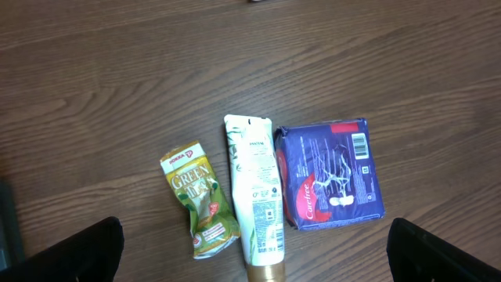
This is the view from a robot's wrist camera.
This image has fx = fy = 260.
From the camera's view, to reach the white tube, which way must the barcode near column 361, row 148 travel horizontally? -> left
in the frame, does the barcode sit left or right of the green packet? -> right
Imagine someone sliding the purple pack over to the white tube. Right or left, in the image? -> left
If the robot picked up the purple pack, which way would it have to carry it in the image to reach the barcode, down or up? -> up
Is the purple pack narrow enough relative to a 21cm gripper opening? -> Yes
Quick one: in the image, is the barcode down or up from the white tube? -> up
